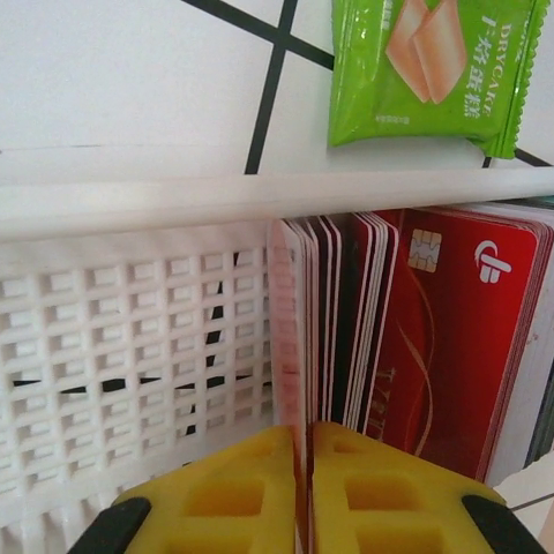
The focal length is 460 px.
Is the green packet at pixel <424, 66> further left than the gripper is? no
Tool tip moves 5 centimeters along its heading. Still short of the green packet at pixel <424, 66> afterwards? yes
